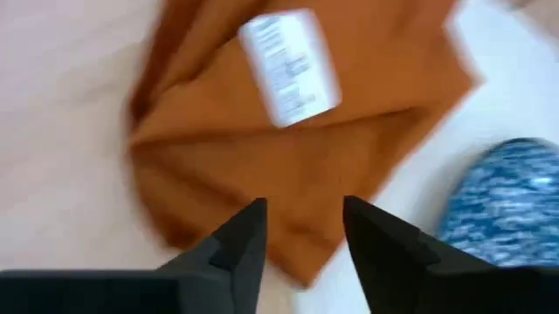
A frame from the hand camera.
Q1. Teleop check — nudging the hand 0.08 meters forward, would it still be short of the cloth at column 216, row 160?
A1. No

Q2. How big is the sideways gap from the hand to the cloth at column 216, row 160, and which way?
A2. Left 0.044 meters

